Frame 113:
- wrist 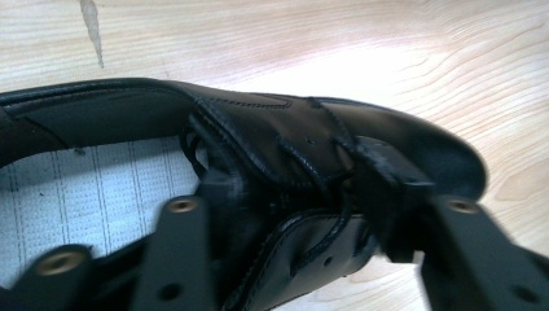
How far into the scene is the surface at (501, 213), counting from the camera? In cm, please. about 22.9 cm
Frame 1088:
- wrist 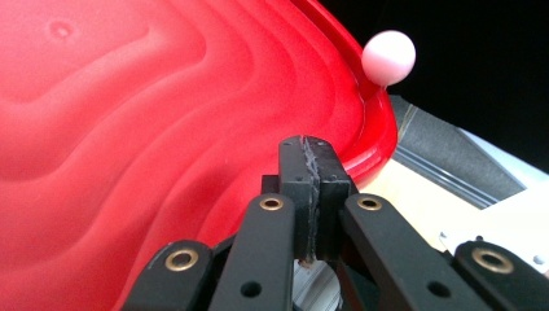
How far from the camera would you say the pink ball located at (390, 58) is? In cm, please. about 16.6 cm
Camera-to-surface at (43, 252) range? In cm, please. about 9.3 cm
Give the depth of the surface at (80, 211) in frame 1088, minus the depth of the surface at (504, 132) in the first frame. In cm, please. -14.4 cm
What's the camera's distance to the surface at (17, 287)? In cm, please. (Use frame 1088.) about 8.8 cm
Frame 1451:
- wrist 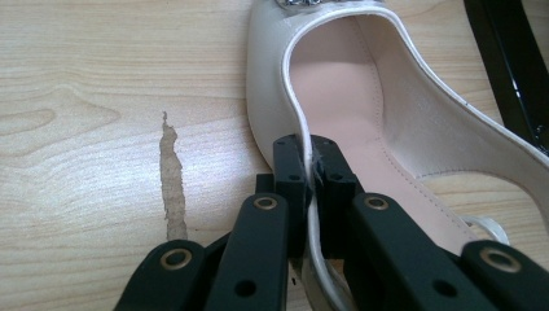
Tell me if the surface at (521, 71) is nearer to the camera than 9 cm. no
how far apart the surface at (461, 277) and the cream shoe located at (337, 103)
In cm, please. about 12.0 cm
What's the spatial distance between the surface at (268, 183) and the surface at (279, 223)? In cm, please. about 2.5 cm
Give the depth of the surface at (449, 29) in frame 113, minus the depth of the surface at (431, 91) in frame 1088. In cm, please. -98.7 cm
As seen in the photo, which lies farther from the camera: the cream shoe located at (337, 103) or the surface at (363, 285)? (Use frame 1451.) the cream shoe located at (337, 103)
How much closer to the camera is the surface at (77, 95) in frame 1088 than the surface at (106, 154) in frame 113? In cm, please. 5.0 cm
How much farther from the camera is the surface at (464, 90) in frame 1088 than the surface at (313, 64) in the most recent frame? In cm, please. 99.3 cm
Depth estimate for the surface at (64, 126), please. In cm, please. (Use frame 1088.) about 10.2 cm
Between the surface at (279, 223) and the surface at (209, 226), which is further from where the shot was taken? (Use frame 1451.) the surface at (209, 226)
